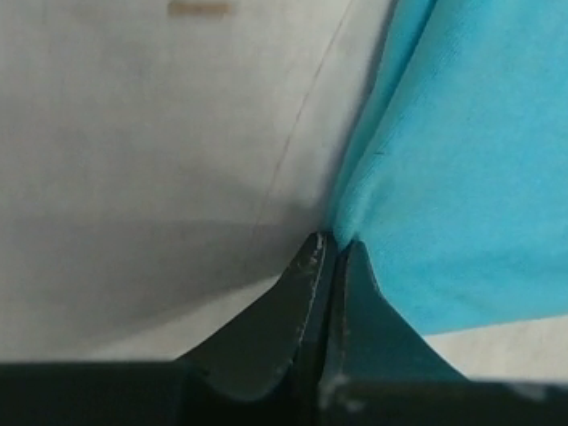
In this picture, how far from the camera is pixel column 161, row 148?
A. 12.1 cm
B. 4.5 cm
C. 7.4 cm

A

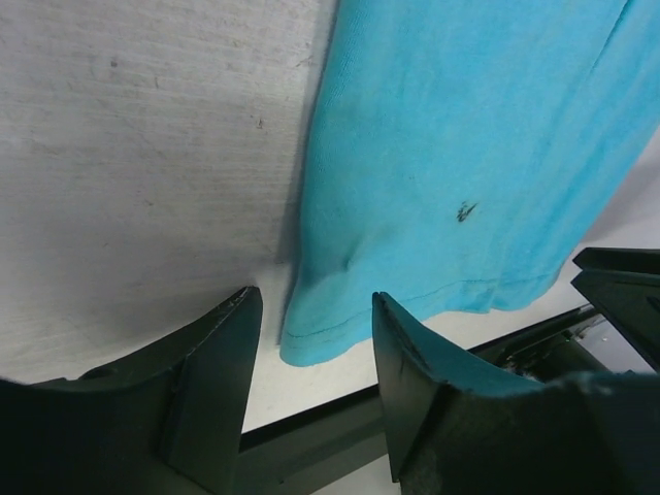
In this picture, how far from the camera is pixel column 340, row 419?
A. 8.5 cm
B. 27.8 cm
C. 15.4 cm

B

